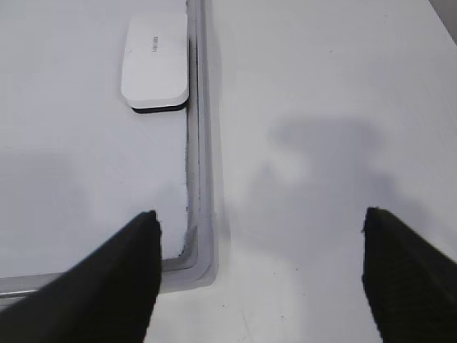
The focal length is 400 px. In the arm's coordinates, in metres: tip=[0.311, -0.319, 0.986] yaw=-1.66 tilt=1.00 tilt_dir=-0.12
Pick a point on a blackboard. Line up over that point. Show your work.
Blackboard: pixel (201, 252)
Where the gripper would land: (247, 338)
Error right in the picture ≈ -0.034 m
Error up in the picture ≈ 0.058 m
Picture right, in the arm's axes = (cos(yaw), sin(yaw)) = (cos(-1.66), sin(-1.66)) = (-0.089, -0.996)
Picture up, in the arm's axes = (-sin(yaw), cos(yaw)) = (0.996, -0.089)
Move = error right × picture right + error up × picture up = -0.034 × (-0.089, -0.996) + 0.058 × (0.996, -0.089) = (0.061, 0.029) m
New position = tip + move = (0.311, -0.319) + (0.061, 0.029) = (0.372, -0.290) m
Length of the move = √(0.061² + 0.029²) = 0.068 m
Lined up before the move (within 0.02 m)? 0.068 ≥ 0.02, so no
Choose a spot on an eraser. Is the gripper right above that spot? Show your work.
Eraser: pixel (157, 60)
Where the gripper would land: (247, 338)
Error right in the picture ≈ -0.088 m
Error up in the picture ≈ 0.247 m
Picture right, in the arm's axes = (cos(yaw), sin(yaw)) = (cos(-1.66), sin(-1.66)) = (-0.089, -0.996)
Picture up, in the arm's axes = (-sin(yaw), cos(yaw)) = (0.996, -0.089)
Move = error right × picture right + error up × picture up = -0.088 × (-0.089, -0.996) + 0.247 × (0.996, -0.089) = (0.254, 0.066) m
New position = tip + move = (0.311, -0.319) + (0.254, 0.066) = (0.565, -0.253) m
Length of the move = √(0.254² + 0.066²) = 0.262 m
Lined up (within 0.02 m)? 0.262 ≥ 0.02, so no
